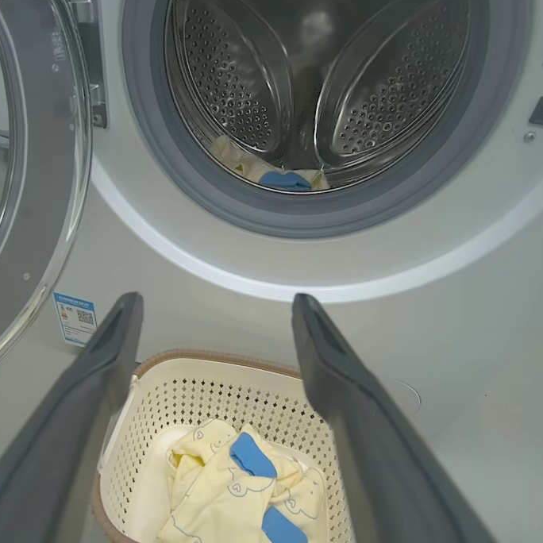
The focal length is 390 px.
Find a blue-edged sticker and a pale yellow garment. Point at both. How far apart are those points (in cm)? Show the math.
Blue-edged sticker: at (75, 310), depth ≈ 57.7 cm
Pale yellow garment: at (222, 498), depth ≈ 44.0 cm
Offset across the image ≈ 29.1 cm
Depth offset = 57.7 − 44.0 = 13.7 cm
Total distance = √(offset across the image² + depth offset²) = √(29.1² + 13.7²) = 32.2 cm
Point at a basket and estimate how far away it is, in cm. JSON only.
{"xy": [194, 387], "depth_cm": 52.2}
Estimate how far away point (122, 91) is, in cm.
38.3
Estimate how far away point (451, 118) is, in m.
0.334
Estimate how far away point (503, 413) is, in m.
0.618
